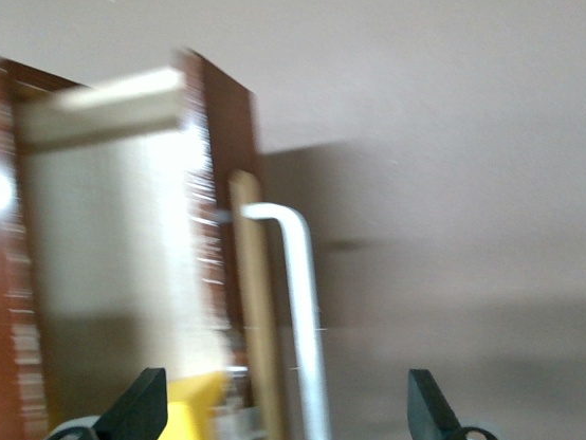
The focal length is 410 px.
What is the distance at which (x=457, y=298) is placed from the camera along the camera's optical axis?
1.135ft

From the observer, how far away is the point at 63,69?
48.1cm

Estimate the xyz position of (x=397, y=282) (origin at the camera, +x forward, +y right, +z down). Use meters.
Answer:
(0.363, 0.094, 0.056)

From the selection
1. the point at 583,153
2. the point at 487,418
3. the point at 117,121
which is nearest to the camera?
the point at 117,121

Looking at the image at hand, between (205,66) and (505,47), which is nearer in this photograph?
(205,66)

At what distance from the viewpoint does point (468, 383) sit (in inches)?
13.58

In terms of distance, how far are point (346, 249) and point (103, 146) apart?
8.47 inches

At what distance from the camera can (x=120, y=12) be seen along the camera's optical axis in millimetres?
453

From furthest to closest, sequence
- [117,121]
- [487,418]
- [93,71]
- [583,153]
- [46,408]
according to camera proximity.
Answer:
[93,71] → [487,418] → [583,153] → [117,121] → [46,408]

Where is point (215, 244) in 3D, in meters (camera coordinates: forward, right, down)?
(0.212, -0.040, 0.013)

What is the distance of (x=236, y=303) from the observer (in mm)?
220

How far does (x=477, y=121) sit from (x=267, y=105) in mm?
192

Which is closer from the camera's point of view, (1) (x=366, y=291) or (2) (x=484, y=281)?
(2) (x=484, y=281)

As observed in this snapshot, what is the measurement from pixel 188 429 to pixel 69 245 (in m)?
0.139

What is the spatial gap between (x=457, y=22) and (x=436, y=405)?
0.328m

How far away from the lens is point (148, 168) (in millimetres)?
277

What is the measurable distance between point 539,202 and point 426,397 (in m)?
0.264

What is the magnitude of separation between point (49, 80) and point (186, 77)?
3.73 inches

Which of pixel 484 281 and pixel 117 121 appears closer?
pixel 117 121

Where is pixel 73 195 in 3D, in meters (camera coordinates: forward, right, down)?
(0.273, -0.142, -0.016)

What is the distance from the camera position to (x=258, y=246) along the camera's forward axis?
239mm

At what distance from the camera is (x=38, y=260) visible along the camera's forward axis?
240 millimetres

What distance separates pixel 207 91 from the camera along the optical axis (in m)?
0.223
